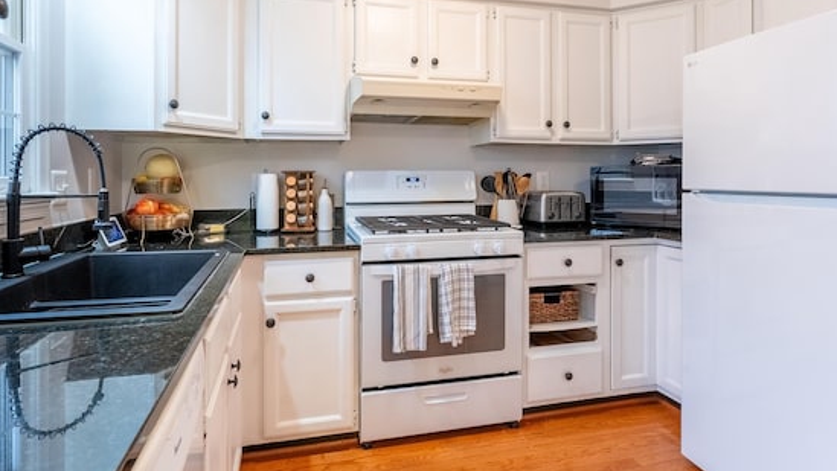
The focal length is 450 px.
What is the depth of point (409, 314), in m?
1.893
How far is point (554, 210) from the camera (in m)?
2.561
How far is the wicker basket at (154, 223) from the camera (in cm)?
192.2
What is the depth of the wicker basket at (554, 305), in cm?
223.0
